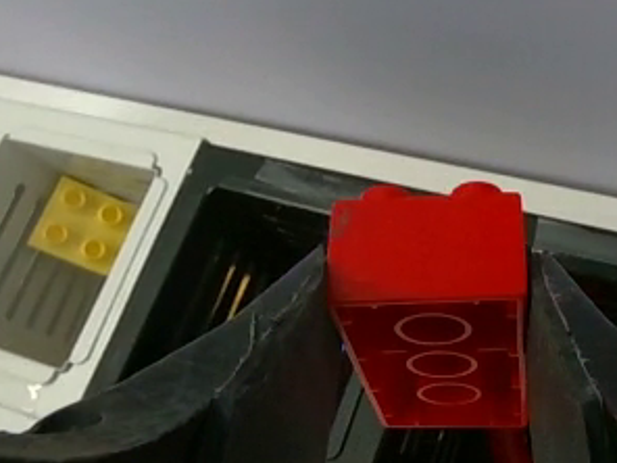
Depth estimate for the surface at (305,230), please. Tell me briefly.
Estimated at 30.0cm.
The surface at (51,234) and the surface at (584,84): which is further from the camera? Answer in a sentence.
It would be the surface at (51,234).
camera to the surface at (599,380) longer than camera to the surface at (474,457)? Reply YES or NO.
NO
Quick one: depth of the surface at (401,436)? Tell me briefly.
Close to 25.3cm.
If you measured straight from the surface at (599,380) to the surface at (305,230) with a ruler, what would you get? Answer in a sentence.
I get 21.8cm.
